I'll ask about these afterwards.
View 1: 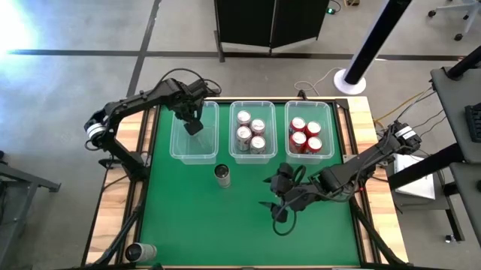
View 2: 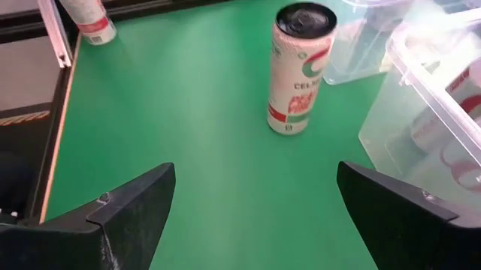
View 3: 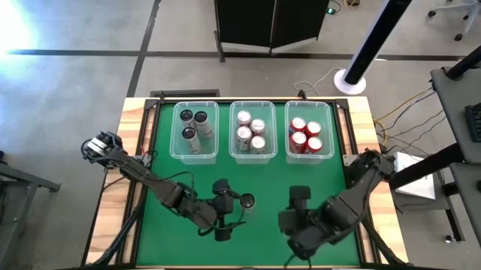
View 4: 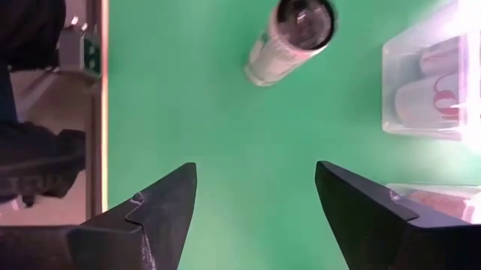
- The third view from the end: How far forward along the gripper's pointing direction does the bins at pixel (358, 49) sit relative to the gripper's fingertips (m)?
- 0.238 metres.
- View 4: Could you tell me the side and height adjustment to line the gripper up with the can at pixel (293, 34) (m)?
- 0.038 metres to the right and 0.063 metres up.
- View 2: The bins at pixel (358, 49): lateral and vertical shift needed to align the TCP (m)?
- 0.145 metres to the right and 0.049 metres up.
